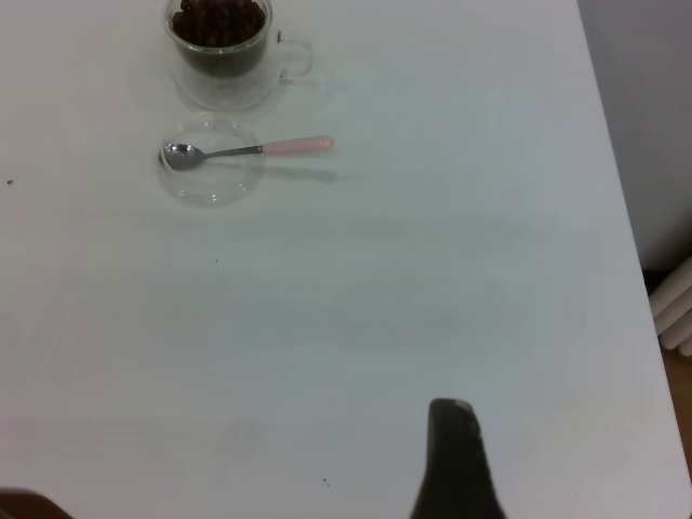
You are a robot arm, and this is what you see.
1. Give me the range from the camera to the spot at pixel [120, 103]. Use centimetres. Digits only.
56.8
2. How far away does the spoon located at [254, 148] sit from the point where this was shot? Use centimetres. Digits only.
55.2
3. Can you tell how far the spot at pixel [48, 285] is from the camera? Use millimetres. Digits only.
488
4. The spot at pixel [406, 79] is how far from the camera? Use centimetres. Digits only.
59.8
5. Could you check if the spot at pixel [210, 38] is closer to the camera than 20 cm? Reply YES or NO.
NO.
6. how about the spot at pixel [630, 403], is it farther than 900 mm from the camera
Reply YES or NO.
NO.
